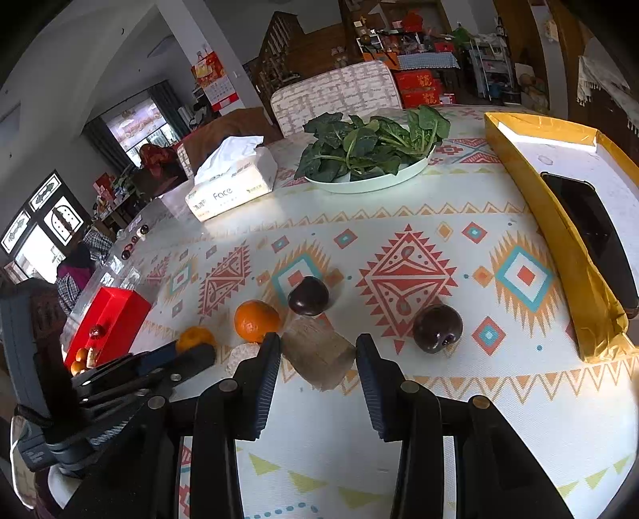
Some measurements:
<question>distance camera point (453, 286)
Use a full sentence.</question>
<answer>Point (453, 286) lies at roughly 0.148 m from the camera.</answer>
<question>farther from camera: point (304, 147) than point (478, 266)? True or false?</question>
<answer>true</answer>
<question>Point (381, 423) is it farther from camera than point (354, 187)? True or false?</question>
<answer>false</answer>
<question>Estimate the camera's range to point (241, 250). Use a full sentence.</question>
<answer>The depth at point (241, 250) is 0.274 m.</answer>
<question>I'd like the distance from the camera to point (309, 475). Use a full sentence.</question>
<answer>Point (309, 475) has a depth from the camera of 0.105 m.</answer>
